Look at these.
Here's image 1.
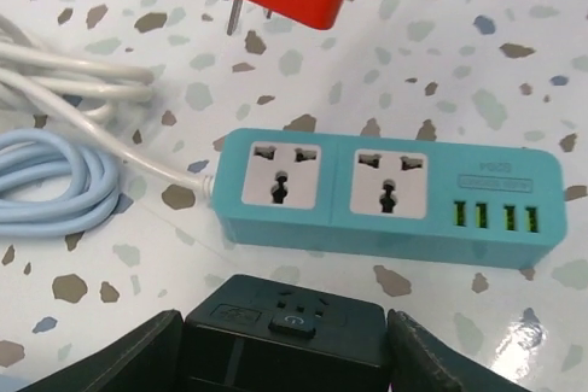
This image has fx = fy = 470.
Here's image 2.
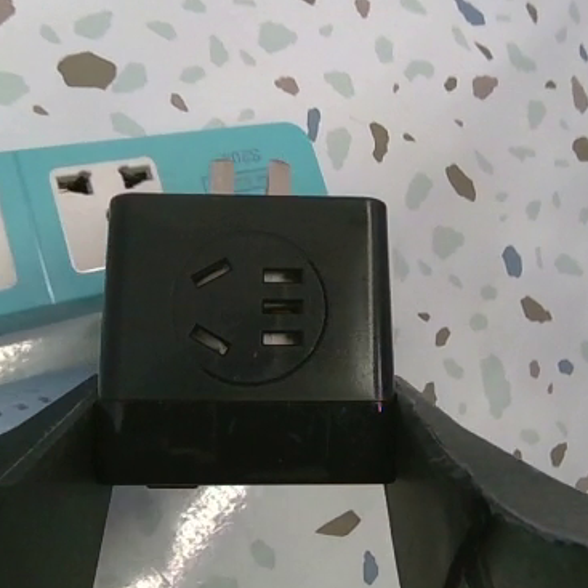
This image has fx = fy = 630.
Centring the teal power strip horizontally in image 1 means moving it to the left.
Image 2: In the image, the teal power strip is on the left.
